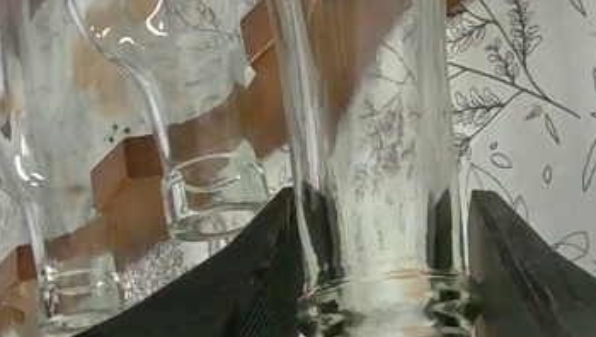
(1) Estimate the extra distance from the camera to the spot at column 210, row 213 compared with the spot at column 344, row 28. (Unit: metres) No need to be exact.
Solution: Approximately 0.12 meters
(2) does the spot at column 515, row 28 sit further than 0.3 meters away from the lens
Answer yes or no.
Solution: No
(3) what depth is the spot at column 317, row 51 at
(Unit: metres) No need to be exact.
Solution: Approximately 0.13 meters
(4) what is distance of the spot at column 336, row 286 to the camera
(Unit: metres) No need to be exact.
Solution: Approximately 0.13 meters
